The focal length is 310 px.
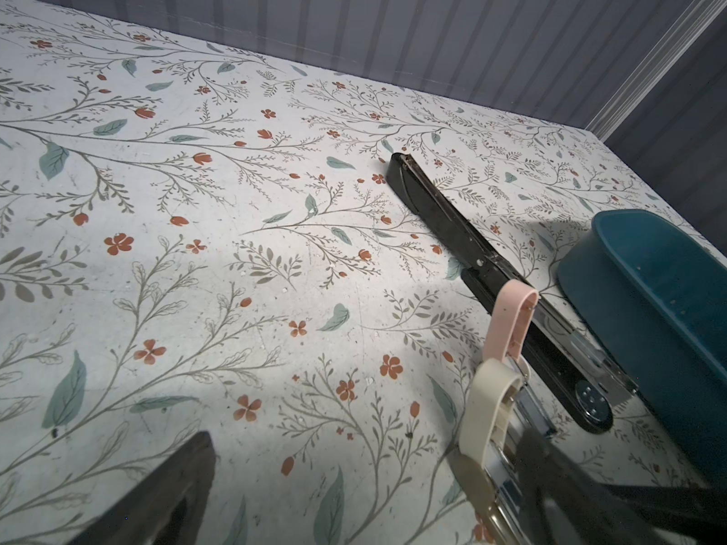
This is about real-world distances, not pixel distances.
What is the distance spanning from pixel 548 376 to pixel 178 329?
266 millimetres

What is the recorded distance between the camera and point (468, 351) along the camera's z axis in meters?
0.239

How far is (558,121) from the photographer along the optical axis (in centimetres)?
70.6

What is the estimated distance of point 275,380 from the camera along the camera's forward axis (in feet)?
0.605

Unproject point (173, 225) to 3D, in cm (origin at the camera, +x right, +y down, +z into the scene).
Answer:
(-14.0, -3.3, 22.6)

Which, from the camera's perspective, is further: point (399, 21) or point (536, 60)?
point (536, 60)

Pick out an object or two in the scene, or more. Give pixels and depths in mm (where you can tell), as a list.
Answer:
- blue tray (684, 339): 223 mm
- black stapler (494, 283)

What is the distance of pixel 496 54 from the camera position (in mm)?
554

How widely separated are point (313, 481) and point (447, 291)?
17.2cm

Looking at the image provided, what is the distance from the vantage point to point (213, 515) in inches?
5.59

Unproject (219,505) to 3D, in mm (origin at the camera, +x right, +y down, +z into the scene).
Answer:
(-68, 103, 144)

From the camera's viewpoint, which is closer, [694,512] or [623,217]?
[694,512]

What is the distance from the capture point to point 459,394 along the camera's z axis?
215mm

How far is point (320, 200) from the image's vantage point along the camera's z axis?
0.288 m

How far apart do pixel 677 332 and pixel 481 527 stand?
198 millimetres

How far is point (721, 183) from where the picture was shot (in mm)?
555

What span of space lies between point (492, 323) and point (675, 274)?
307mm

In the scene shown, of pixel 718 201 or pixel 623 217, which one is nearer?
pixel 623 217
